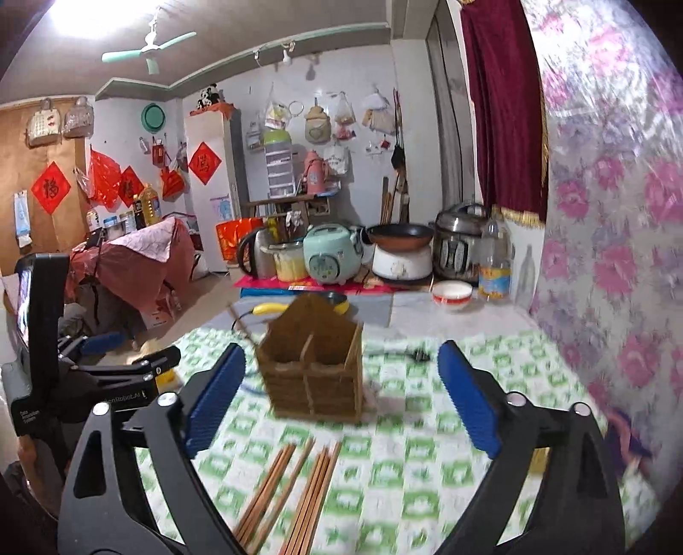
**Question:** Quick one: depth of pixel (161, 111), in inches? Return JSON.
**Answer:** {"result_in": 83.9}

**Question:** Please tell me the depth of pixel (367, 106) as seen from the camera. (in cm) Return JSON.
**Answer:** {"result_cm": 206.1}

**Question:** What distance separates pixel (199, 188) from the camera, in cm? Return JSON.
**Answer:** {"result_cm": 230.4}

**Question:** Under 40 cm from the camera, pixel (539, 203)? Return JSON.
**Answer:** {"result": false}

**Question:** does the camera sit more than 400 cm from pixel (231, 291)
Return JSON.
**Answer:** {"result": false}

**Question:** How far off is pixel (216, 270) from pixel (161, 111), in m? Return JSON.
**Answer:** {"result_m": 2.125}

